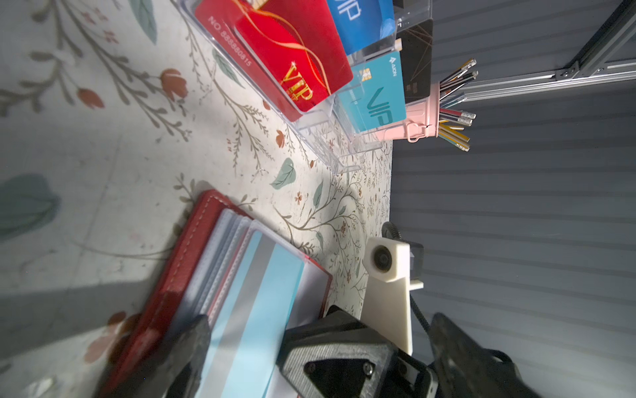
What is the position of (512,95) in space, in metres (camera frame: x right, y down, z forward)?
(0.550, -0.275, 0.632)

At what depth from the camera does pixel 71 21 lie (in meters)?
0.067

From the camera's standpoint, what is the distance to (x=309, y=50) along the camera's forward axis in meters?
0.130

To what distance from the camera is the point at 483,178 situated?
2.085ft

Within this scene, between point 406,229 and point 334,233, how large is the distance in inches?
20.00

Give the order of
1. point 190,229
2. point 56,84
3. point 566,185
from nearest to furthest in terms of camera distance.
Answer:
1. point 56,84
2. point 190,229
3. point 566,185

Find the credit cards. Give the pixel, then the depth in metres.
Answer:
(275, 293), 0.138 metres

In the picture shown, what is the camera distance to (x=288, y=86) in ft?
0.476

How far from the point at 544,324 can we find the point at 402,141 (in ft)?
1.884

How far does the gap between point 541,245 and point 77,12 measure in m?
0.830

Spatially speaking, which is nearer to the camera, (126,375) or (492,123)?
(126,375)

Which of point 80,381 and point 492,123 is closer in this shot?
point 80,381

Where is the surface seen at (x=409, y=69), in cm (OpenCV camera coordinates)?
(8.3, -11.1, 20.3)

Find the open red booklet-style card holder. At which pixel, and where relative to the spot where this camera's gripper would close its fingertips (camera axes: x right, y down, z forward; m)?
(185,248), offset (-0.057, -0.031, 0.003)

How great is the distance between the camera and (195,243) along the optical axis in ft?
0.329

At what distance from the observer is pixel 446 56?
0.572 meters

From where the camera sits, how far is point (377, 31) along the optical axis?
5.85 inches

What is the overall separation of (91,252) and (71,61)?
2.20 inches

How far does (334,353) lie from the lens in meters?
0.144
